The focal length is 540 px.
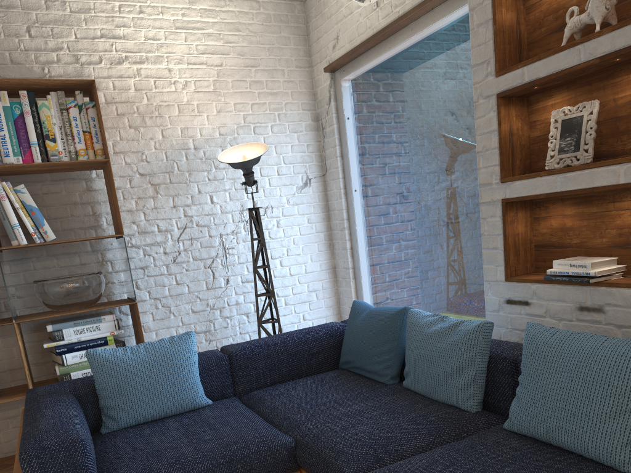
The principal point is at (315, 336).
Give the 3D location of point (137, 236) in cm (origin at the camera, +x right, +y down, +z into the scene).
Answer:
(-119, -67, 357)

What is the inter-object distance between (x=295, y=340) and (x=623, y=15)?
2052mm

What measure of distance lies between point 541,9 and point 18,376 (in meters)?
3.42

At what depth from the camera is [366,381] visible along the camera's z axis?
281 cm

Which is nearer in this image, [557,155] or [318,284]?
[557,155]

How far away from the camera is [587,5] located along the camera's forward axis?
1937 millimetres

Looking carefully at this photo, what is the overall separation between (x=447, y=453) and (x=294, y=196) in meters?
2.68

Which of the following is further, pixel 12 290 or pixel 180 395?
pixel 12 290

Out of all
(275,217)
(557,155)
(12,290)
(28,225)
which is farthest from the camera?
(275,217)

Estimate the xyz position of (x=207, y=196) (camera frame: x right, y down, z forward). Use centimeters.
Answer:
(-75, -98, 374)

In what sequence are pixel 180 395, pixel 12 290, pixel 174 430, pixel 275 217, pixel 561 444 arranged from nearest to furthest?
pixel 561 444 → pixel 174 430 → pixel 180 395 → pixel 12 290 → pixel 275 217

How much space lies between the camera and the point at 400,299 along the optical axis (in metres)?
3.72

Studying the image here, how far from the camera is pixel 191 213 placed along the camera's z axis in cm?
371

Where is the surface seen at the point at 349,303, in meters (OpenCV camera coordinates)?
(0.27, -0.25, 4.17)

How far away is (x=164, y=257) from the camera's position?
367 centimetres

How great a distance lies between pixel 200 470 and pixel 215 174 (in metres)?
2.35

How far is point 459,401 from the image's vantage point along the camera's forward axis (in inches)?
88.8

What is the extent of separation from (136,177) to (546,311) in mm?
2652

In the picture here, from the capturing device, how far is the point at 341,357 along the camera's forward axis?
3092mm

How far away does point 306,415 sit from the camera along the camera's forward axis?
2431mm

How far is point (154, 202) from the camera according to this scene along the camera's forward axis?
3.59 metres

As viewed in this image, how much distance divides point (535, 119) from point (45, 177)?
2778 mm

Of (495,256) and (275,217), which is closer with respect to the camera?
(495,256)
